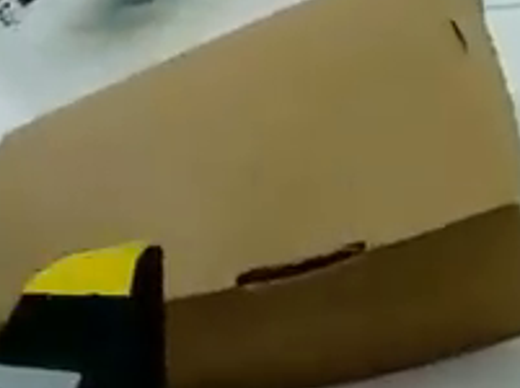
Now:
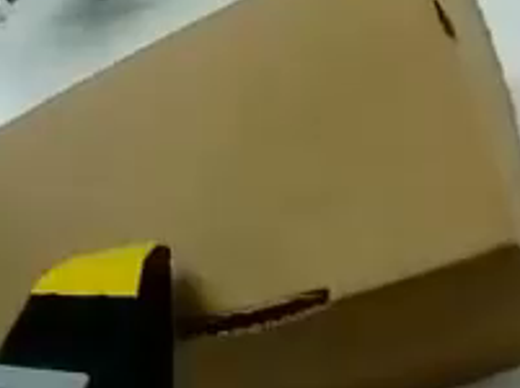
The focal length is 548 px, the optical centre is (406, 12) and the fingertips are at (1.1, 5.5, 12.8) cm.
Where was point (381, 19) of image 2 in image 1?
[401, 36]
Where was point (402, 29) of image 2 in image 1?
[419, 45]
